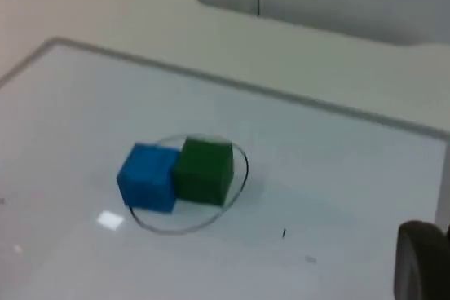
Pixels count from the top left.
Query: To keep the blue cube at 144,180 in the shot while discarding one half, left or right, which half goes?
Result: right
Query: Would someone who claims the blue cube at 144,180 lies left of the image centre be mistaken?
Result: no
